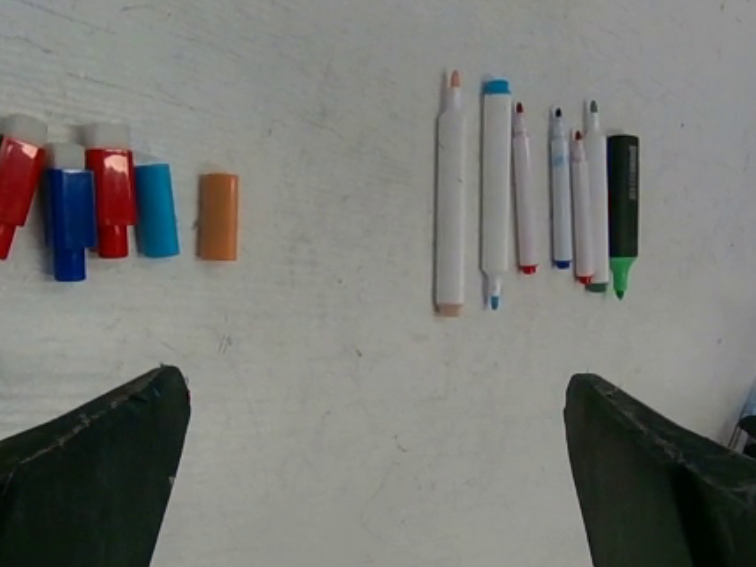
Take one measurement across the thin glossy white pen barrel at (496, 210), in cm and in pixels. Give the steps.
Actual size ≈ 11.2 cm
Endpoints: (496, 80), (496, 309)
Size in the image = 309 - 80 = 229 px
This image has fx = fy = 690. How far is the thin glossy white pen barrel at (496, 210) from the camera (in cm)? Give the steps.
Depth = focal length × actual size / size in the image = 690 × 11.2 / 229 = 33.7 cm
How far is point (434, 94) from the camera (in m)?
0.31
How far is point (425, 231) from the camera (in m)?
0.32
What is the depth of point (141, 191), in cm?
22.1
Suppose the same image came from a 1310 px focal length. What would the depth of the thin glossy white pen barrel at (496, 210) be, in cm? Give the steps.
Depth = focal length × actual size / size in the image = 1310 × 11.2 / 229 = 64.1 cm
